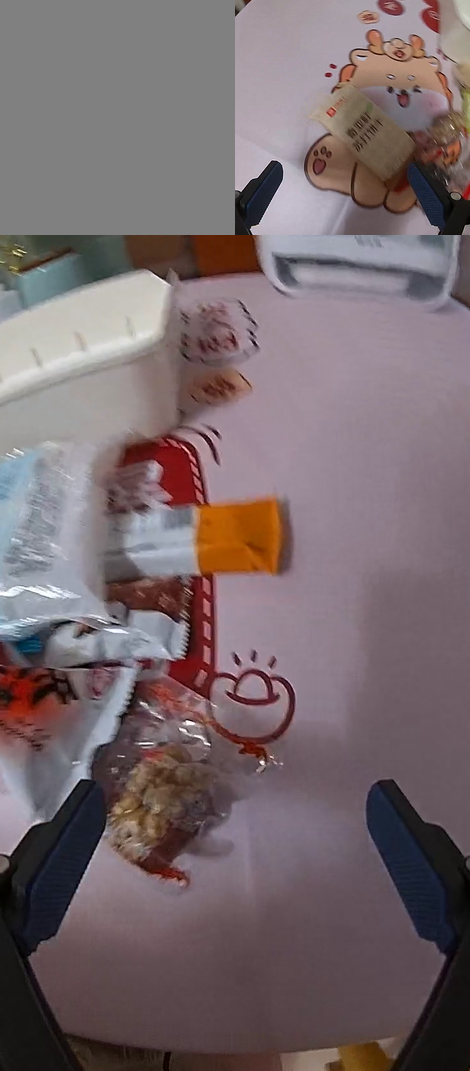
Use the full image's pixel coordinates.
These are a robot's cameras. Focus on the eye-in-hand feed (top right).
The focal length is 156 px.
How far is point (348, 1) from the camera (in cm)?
26.6
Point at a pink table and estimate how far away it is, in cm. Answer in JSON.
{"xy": [263, 69], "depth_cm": 22.7}
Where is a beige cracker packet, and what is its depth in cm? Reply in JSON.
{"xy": [365, 132], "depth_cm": 20.4}
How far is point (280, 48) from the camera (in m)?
0.235
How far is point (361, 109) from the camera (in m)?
0.212
